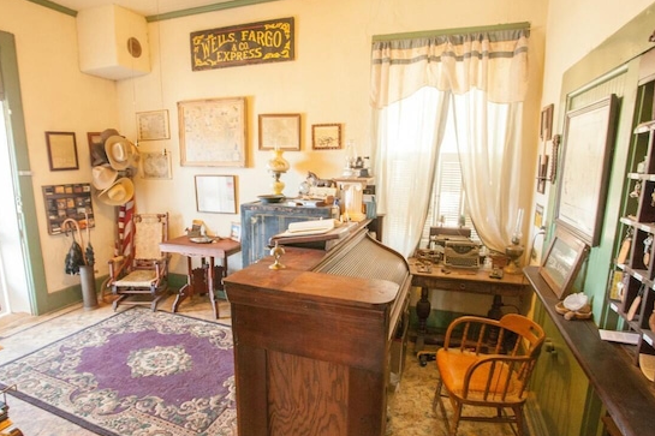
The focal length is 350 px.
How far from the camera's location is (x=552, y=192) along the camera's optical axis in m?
2.42

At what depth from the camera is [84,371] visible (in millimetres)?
2675

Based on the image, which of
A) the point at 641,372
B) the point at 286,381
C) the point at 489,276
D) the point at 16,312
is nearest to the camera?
the point at 641,372

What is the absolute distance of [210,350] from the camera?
3.05 metres

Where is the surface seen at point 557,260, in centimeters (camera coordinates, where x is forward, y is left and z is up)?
(207, -131, -24)

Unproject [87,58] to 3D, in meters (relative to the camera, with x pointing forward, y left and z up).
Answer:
(3.90, 2.69, 1.78)

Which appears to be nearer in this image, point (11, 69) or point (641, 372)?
point (641, 372)

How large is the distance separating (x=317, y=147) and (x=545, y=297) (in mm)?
2446

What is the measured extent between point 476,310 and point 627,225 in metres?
2.18

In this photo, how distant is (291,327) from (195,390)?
1.53m

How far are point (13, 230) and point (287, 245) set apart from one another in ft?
10.9

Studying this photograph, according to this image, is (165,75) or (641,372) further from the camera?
(165,75)

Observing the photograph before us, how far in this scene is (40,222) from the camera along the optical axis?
12.0 ft

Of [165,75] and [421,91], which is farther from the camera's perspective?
[165,75]

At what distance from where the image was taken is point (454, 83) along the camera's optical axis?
3.14m

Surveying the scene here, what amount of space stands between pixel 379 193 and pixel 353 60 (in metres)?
1.30

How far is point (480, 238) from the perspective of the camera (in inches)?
130

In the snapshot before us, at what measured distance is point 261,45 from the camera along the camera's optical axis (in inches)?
146

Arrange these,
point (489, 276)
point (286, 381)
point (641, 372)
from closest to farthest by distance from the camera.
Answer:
point (641, 372), point (286, 381), point (489, 276)

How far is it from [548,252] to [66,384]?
11.4 ft

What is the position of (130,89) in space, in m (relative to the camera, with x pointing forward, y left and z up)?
(4.34, 2.45, 1.59)

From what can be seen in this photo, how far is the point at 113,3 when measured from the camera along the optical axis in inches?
147

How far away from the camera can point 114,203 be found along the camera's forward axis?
4213 mm
